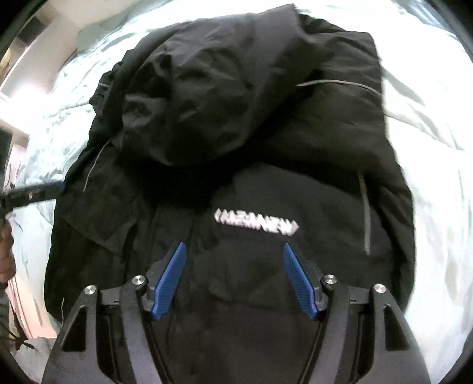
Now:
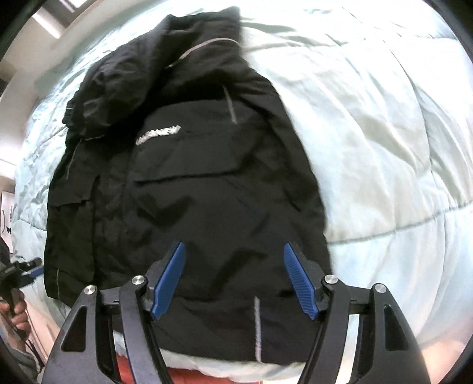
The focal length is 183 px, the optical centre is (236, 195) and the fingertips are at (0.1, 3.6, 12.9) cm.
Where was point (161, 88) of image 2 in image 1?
[276, 133]
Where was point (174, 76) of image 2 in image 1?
[302, 120]
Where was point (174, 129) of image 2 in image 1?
[289, 227]
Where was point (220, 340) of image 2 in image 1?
out of view
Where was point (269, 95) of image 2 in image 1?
[410, 230]
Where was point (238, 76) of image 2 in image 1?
[388, 176]
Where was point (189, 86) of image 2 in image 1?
[322, 157]
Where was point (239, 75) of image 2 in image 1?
[389, 176]
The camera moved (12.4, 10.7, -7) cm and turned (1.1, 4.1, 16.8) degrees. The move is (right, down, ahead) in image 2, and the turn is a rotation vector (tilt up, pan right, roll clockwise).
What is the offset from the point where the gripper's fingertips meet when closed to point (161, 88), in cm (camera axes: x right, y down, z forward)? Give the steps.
In image 1: (276, 133)
Lens distortion: too large to triangulate
Depth ≈ 23.2 cm
Right of the camera ≈ -11.6 cm
Down from the camera ≈ -16.7 cm
Offset = (right, down, depth) − fingertips = (-11.6, -16.7, 23.2) − (0.1, 3.6, 12.9) = (-11.7, -20.3, 10.3) cm
Between the fingers? no
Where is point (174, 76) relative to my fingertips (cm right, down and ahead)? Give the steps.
In image 1: (302, 120)
Lens distortion: too large to triangulate
Depth ≈ 22.4 cm
Right of the camera ≈ -9.5 cm
Down from the camera ≈ -18.4 cm
Offset = (right, down, depth) − fingertips = (-9.5, -18.4, 22.4) − (0.1, 3.6, 12.9) = (-9.6, -22.0, 9.5) cm
Between the fingers? no
